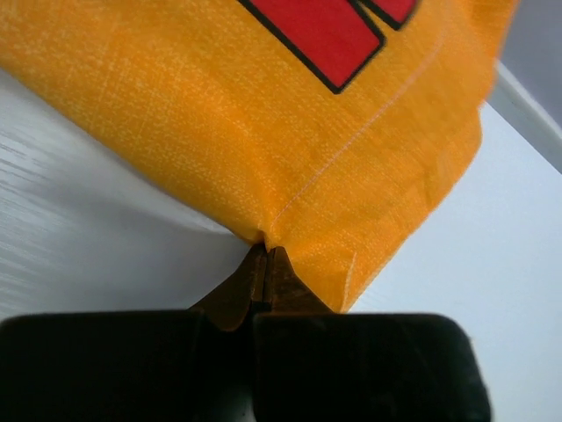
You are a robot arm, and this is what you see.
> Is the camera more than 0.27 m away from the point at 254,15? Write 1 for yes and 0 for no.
0
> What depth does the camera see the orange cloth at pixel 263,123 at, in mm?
It's roughly 138 mm from the lens.
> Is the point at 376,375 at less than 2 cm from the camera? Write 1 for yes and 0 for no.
0
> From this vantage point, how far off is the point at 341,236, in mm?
The camera is 158 mm from the point at 341,236.
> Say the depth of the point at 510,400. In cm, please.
Close to 23.3 cm.
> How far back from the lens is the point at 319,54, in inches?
The camera is 5.5 in from the point at 319,54.
